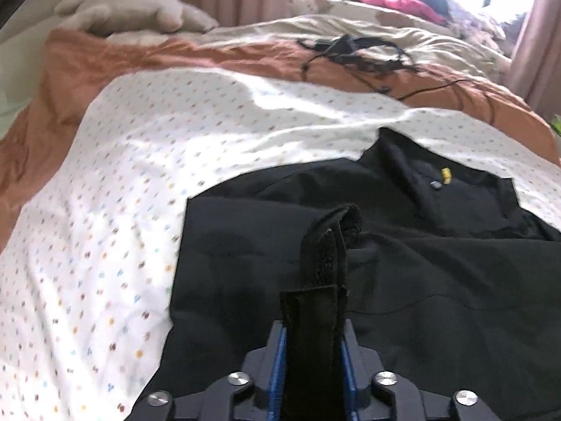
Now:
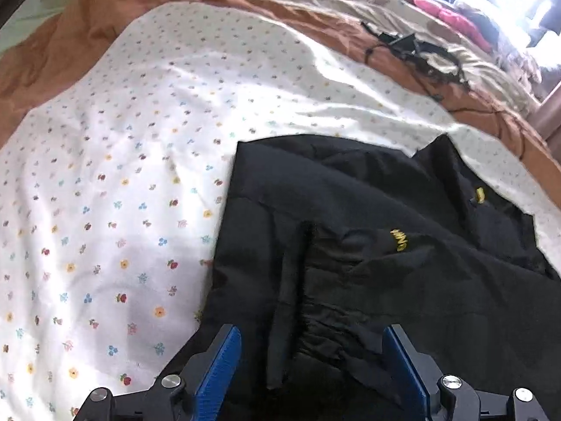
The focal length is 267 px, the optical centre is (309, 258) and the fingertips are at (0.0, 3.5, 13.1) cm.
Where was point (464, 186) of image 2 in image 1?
[422, 172]
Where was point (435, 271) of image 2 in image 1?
[385, 272]
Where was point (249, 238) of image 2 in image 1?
[195, 282]
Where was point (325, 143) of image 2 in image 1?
[264, 176]
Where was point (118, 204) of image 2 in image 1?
[102, 274]
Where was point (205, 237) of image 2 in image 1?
[167, 288]
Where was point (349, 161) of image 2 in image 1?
[279, 189]
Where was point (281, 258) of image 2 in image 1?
[221, 292]
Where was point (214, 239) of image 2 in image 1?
[171, 290]
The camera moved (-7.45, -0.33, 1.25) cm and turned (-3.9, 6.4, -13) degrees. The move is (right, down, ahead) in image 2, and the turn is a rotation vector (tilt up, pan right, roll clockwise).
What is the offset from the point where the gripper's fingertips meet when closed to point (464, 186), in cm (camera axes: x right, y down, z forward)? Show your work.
Same point in image 1: (422, 172)
Lens distortion: too large to triangulate
Estimated depth ≈ 26.4 cm
Right of the camera ≈ 17.9 cm
Down from the camera ≈ -8.4 cm
Offset = (right, down, depth) - fingertips = (17.9, -8.4, 26.4) - (0.0, 3.5, 13.1) = (17.9, -11.9, 13.3) cm
If I closed now, would that point be between the fingertips? no
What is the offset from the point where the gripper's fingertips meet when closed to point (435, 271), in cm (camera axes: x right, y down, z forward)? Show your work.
Same point in image 1: (385, 272)
Lens distortion: too large to triangulate
Estimated depth ≈ 21.1 cm
Right of the camera ≈ 10.8 cm
Down from the camera ≈ 1.1 cm
Offset = (right, down, depth) - fingertips = (10.8, 1.1, 21.1) - (0.0, 3.5, 13.1) = (10.8, -2.4, 8.0) cm
If I closed now, would that point be between the fingertips? no
